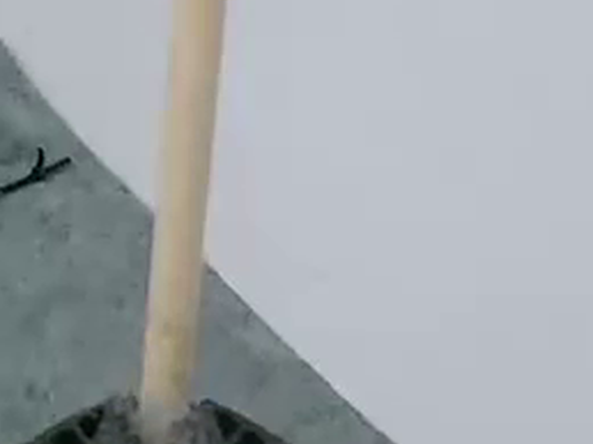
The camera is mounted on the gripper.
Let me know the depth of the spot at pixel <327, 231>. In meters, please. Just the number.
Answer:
0.451
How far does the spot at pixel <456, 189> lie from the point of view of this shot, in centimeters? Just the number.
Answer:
40.8
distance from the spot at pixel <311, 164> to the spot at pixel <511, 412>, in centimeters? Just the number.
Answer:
13.0
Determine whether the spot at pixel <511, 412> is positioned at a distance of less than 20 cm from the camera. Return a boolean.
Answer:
false
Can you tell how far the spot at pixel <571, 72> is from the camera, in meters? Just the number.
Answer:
0.373
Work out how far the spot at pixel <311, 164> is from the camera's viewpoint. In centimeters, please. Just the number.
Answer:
44.9
